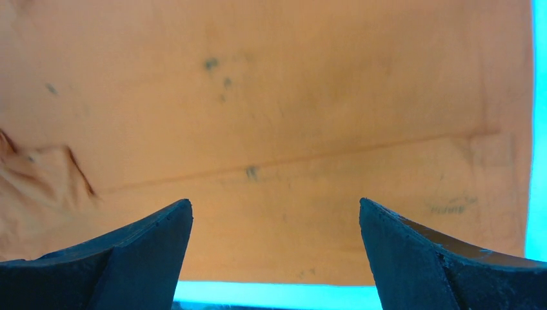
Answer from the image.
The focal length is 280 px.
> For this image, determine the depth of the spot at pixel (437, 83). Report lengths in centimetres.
18.3 cm.
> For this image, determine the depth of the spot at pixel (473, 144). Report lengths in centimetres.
18.7 cm.
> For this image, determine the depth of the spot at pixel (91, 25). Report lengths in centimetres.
24.9 cm.
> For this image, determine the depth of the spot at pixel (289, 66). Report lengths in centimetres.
20.8 cm.
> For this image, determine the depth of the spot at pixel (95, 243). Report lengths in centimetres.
8.6 cm.
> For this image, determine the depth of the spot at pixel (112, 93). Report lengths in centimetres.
26.3 cm.
